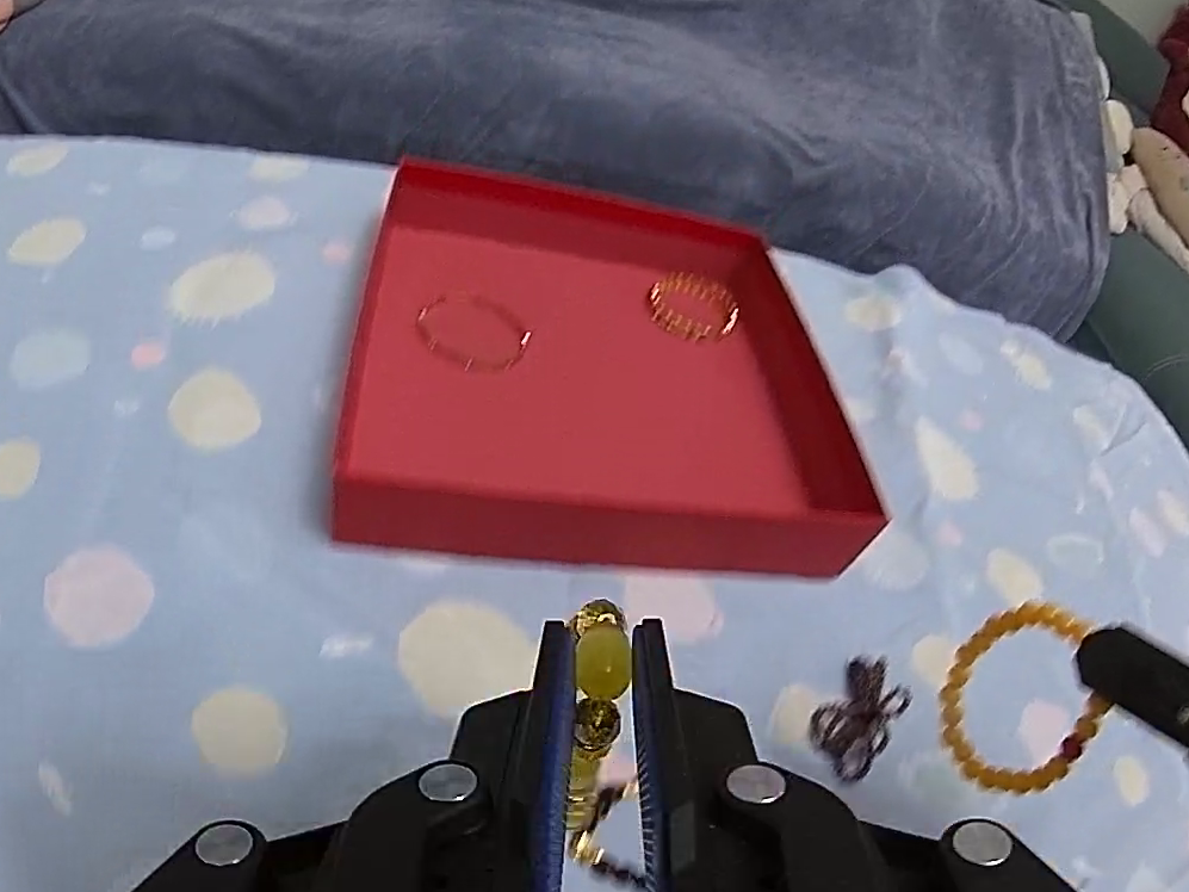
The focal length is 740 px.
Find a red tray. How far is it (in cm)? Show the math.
Location: (630, 443)
Edges: (353, 348), (839, 407)
Size in pixels = sqrt((839 - 353)^2 + (407 - 348)^2) = 490 px
Physical size: about 25.5 cm
Depth = focal length * physical size / size in pixels = 740 * 25.5 / 490 = 38.5 cm
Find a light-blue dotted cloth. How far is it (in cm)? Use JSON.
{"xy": [0, 464], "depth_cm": 24.9}
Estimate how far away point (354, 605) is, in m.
0.271
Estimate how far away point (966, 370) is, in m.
0.546
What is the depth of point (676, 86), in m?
0.904
